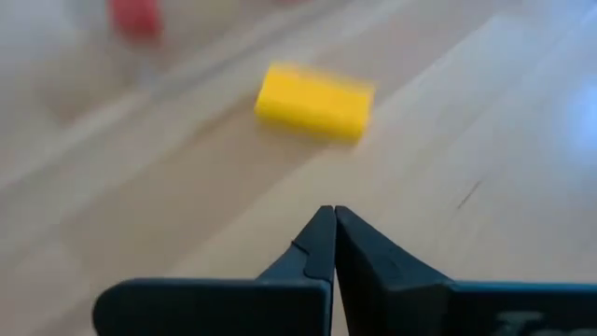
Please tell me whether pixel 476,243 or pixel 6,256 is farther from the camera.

pixel 476,243

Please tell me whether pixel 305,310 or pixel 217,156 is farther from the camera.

pixel 217,156

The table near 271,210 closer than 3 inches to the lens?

no

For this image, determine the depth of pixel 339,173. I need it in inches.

6.7

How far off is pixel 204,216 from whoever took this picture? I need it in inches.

5.9

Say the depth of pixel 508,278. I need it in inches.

6.4

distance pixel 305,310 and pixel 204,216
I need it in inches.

4.9

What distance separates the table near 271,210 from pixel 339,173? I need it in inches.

1.8

